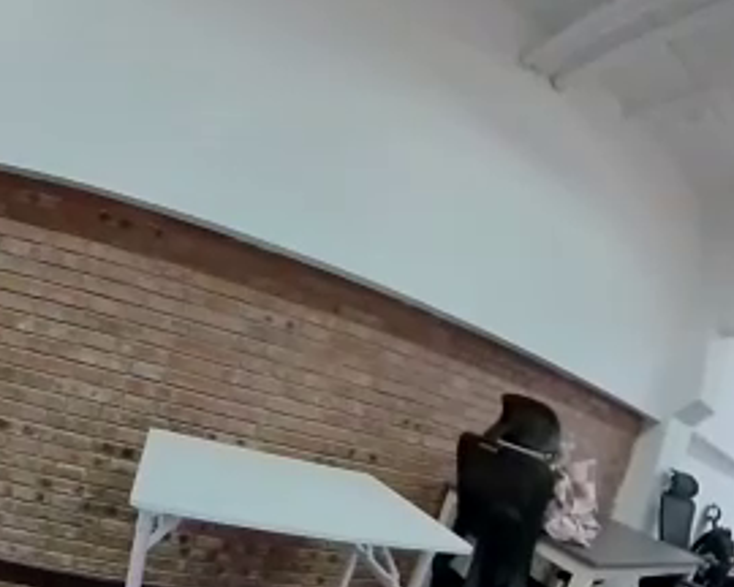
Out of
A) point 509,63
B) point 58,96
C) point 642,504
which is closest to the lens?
point 58,96

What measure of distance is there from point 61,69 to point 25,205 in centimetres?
49.4

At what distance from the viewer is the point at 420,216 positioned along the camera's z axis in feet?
5.712

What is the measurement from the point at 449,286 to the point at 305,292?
611mm

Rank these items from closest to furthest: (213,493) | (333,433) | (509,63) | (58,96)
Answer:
(213,493)
(58,96)
(333,433)
(509,63)

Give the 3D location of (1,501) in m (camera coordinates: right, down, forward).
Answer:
(-1.375, 0.699, 1.028)

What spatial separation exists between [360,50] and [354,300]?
41.10 inches

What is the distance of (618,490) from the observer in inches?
102.48

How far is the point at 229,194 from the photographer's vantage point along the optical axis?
1407 millimetres

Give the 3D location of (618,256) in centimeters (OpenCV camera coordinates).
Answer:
(149.3, -27.6, 237.3)

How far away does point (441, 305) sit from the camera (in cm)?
175.8

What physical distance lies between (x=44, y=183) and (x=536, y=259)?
2.131 metres

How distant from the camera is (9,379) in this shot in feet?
3.664

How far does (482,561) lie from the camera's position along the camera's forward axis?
1373mm

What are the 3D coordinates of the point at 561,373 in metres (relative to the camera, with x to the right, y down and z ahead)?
(1.092, 0.403, 2.195)

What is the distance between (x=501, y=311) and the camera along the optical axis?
1.908 meters

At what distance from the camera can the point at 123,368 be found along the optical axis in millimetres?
1305

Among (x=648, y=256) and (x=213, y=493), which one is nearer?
(x=213, y=493)

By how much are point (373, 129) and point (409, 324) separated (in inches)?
32.54

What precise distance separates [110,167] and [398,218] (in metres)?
1.069

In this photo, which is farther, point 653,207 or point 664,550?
point 653,207

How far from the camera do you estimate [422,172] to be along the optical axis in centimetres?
176.6

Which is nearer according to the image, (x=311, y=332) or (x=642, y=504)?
(x=311, y=332)
